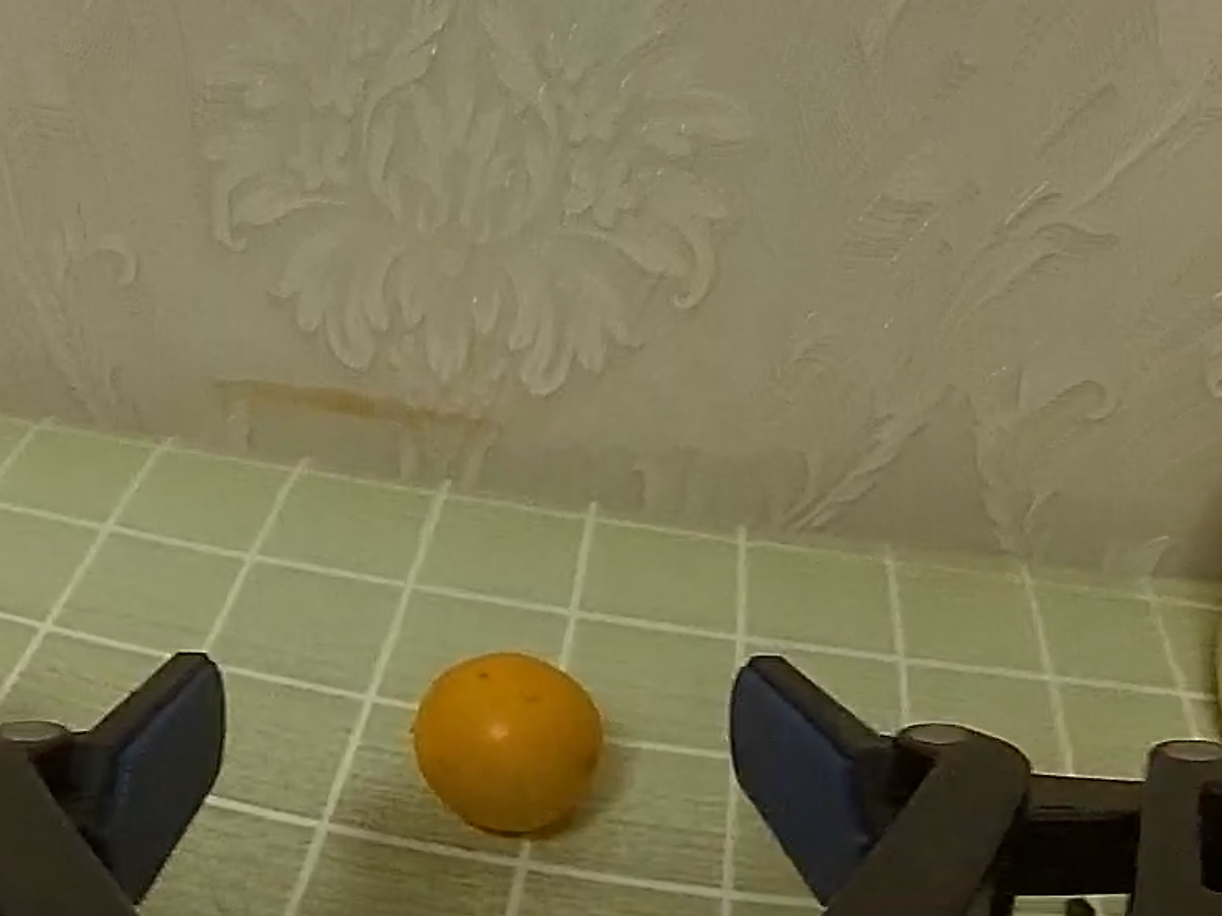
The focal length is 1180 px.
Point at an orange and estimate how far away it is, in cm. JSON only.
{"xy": [507, 741], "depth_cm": 19.2}
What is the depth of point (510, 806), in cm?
19.4
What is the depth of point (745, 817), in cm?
20.9
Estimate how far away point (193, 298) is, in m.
0.314
